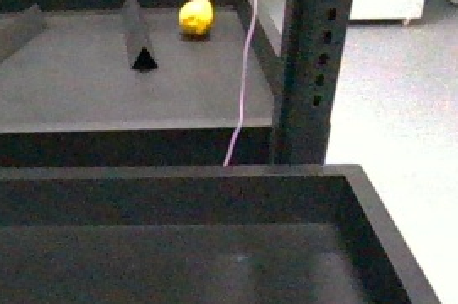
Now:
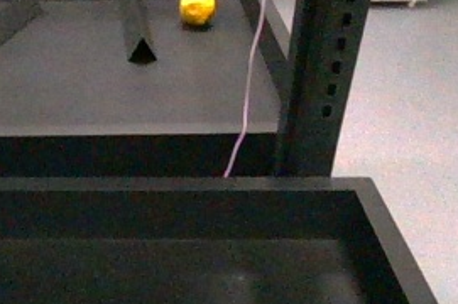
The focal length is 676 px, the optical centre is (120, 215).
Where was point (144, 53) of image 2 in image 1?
[146, 60]
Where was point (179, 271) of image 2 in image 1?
[182, 253]
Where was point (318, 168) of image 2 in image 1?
[311, 156]
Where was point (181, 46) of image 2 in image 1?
[181, 55]
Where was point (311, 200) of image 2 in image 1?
[305, 185]
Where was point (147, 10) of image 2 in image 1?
[148, 23]
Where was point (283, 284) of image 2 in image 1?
[279, 263]
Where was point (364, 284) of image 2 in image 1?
[355, 261]
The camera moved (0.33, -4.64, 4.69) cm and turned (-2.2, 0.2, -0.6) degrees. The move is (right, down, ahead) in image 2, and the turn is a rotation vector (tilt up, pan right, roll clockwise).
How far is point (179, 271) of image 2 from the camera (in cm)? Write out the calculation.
Same point in image 1: (182, 253)
Lens distortion: small
Without the rotation = (182, 253) rotated by (2.2, -0.2, 0.6) degrees = (179, 228)
Shift in y = 228 − 271 = -43 px
Pixels from centre = 228 − 215 = 13 px
Depth = (focal length × move down − pixels from centre × move ahead) / shift = (676 × (-4.64) − 13 × 4.69) / (-43) = (-3136.64 − 60.97) / (-43) = -3197.61 / (-43) = 74.4 cm
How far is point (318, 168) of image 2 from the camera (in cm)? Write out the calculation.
Same point in image 1: (311, 156)
Lens distortion: small
Without the rotation = (311, 156) rotated by (2.2, -0.2, 0.6) degrees = (310, 132)
Shift in y = 132 − 168 = -36 px
Pixels from centre = 132 − 215 = -83 px
Depth = (focal length × move down − pixels from centre × move ahead) / shift = (676 × (-4.64) − (-83) × 4.69) / (-36) = (-3136.64 − (-389.27)) / (-36) = -2747.37 / (-36) = 76.3 cm
